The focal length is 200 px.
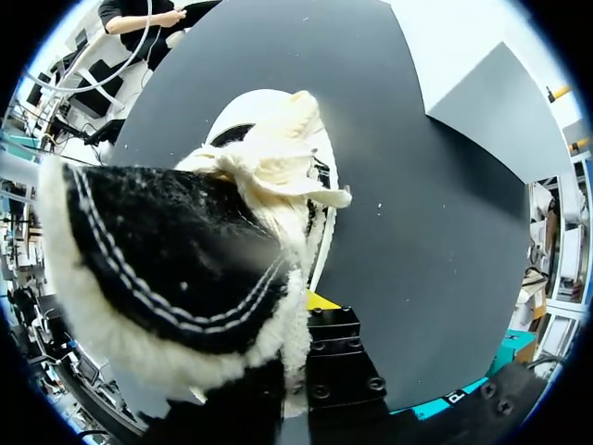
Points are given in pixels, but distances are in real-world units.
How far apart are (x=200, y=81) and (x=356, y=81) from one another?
173 millimetres

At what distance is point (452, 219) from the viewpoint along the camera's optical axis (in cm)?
15.5

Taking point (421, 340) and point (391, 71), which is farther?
point (391, 71)

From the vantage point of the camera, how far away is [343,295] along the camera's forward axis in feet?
0.489

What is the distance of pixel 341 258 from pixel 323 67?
0.197 metres

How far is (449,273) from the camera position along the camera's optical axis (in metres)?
0.151

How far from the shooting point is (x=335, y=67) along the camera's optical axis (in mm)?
164

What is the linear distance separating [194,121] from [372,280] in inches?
8.75

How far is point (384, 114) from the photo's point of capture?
16.1cm

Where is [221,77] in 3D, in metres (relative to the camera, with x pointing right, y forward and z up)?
(-0.083, 0.161, 0.157)

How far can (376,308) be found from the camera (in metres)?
0.149

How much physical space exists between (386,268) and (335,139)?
119 mm

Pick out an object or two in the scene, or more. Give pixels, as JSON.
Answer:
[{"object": "tongue", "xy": [177, 251]}]

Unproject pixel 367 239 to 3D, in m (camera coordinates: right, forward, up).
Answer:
(0.057, 0.152, -0.016)

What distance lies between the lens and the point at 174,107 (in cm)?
15.8

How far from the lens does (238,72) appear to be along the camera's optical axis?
16.2cm
